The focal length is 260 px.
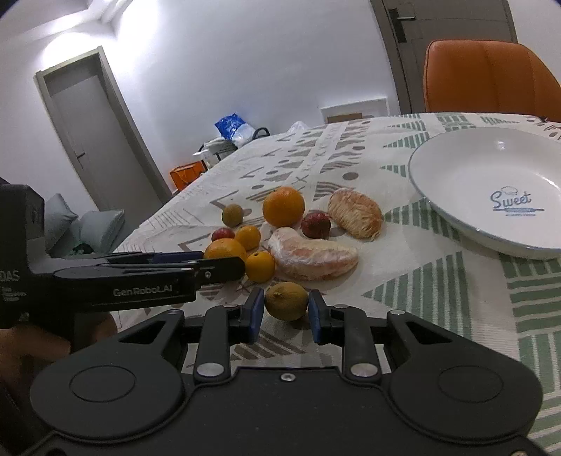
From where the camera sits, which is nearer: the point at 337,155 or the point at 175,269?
the point at 175,269

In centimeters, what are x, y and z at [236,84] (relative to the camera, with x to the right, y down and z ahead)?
(-39.0, -113.0, 175.4)

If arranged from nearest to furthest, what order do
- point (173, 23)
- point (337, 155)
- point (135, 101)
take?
point (337, 155) → point (173, 23) → point (135, 101)

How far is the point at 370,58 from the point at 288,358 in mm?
1691

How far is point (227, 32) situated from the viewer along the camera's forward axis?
1.475 meters

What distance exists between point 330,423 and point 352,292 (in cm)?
13.7

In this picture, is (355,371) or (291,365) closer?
(355,371)

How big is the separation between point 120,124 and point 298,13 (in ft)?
6.734

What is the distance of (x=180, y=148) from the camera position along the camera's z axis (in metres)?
2.408

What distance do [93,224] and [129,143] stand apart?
50.30 inches

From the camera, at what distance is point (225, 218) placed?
0.976 ft

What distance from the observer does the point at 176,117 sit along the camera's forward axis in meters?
2.169

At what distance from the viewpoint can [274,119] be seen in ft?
6.063

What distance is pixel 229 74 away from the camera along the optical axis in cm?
171.5

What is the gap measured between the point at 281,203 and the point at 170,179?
109.73 inches

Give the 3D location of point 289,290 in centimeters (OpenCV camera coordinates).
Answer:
(0.1, 3.0, 13.2)

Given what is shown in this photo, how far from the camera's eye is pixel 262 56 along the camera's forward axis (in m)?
1.540

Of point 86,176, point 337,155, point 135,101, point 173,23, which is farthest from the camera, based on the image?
point 135,101

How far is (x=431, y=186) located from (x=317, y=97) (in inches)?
65.14

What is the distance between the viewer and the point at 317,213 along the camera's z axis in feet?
0.756

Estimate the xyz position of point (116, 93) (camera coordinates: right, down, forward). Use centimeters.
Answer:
(-172.9, -139.1, 194.4)

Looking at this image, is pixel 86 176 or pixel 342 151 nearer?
pixel 342 151

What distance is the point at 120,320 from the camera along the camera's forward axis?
223mm
